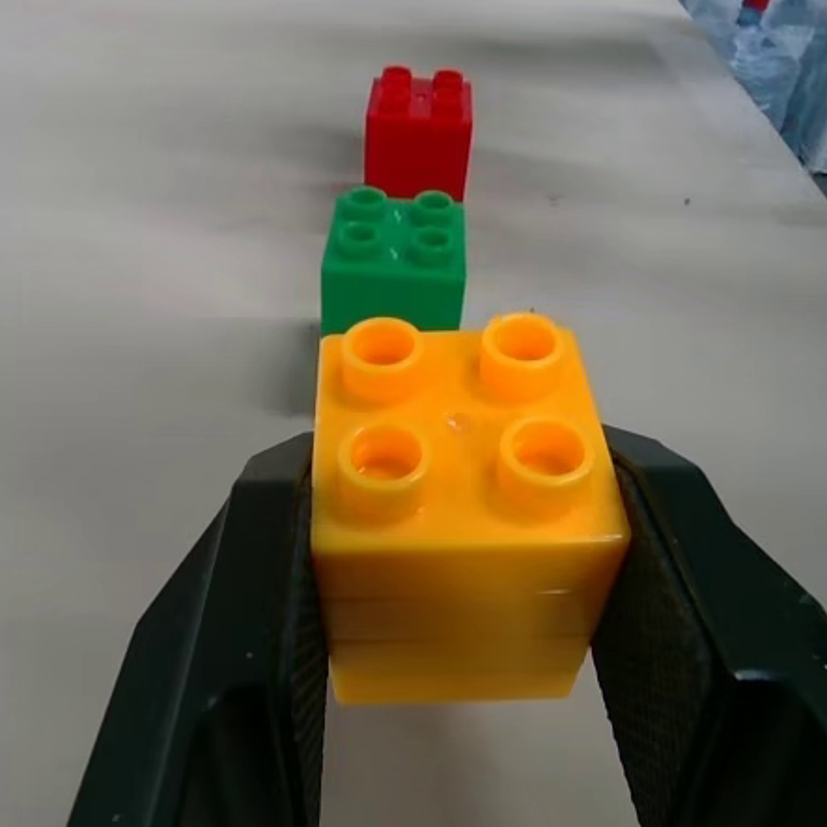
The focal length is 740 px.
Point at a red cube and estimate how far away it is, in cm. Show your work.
Location: (419, 129)
Opposite edges: (367, 130), (471, 137)
Size in the image = sqrt((471 - 367)**2 + (137 - 130)**2) = 104 px
True size ~ 3.1 cm
Distance = focal length * true size / size in the image = 740 * 3.1 / 104 = 22.1 cm
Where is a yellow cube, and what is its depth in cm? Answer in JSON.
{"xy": [460, 506], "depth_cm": 7.5}
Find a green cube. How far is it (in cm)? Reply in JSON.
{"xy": [392, 260], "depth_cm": 16.5}
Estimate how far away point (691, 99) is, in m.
0.330
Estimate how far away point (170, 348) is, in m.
0.191
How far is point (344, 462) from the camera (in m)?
0.074
